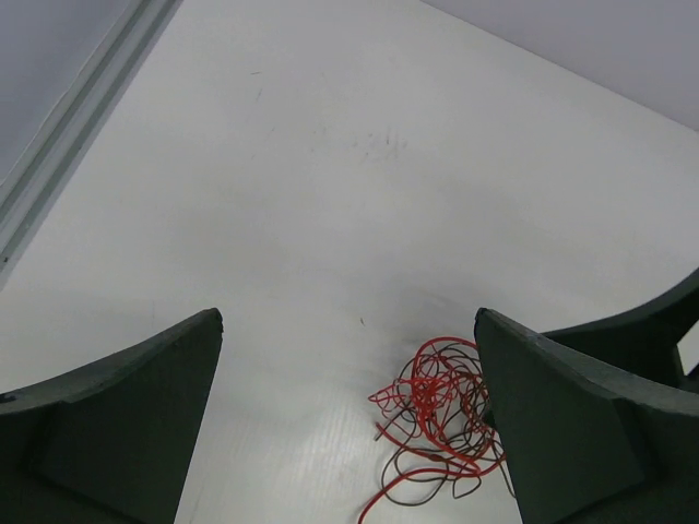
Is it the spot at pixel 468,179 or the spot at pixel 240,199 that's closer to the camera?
the spot at pixel 240,199

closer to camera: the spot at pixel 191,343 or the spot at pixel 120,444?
the spot at pixel 120,444

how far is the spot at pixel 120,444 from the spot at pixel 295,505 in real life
around 12.0 in

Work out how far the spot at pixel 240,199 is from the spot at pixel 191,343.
around 12.2 in

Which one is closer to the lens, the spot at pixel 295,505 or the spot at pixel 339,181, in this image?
the spot at pixel 295,505

